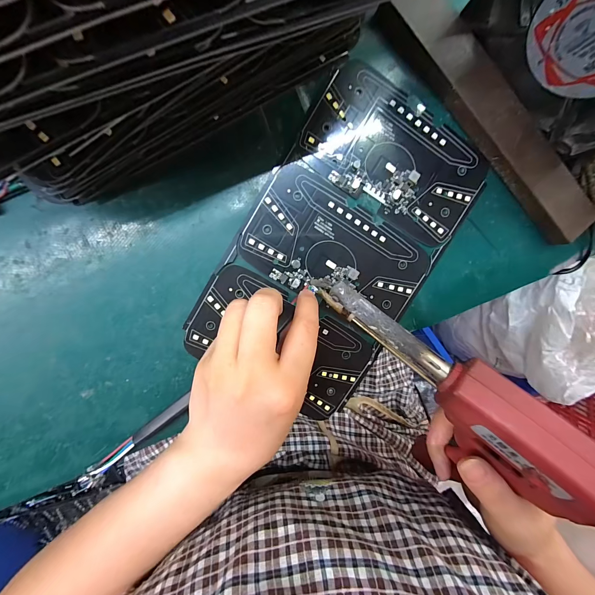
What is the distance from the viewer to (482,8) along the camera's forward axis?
0.542 ft

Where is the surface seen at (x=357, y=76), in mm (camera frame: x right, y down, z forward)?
(40, -149, 188)

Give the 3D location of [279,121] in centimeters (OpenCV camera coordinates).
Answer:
(-1.2, -11.8, 18.8)

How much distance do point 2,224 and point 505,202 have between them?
1.158 feet

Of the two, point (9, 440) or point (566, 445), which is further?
point (9, 440)

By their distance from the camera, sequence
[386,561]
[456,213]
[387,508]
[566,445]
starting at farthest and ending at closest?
[456,213], [387,508], [386,561], [566,445]

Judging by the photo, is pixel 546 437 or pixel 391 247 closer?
pixel 546 437

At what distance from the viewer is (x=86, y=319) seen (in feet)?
0.657

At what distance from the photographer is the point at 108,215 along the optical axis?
0.626ft

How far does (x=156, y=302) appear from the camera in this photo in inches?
7.95

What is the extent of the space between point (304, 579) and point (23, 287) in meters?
0.252

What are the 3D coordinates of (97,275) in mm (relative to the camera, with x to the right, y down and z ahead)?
(-140, -15, 195)

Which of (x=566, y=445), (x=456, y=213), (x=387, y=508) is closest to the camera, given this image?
(x=566, y=445)

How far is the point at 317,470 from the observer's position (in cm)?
28.0

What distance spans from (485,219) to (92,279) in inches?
11.40

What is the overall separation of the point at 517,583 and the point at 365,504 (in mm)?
89

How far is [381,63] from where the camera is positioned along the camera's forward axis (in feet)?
0.622

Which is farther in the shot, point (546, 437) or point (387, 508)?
point (387, 508)

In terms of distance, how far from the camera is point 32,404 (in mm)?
204

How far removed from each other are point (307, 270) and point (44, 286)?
0.183m

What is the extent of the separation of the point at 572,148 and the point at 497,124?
0.052 m

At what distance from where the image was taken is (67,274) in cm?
19.2

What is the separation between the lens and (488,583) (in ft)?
0.511
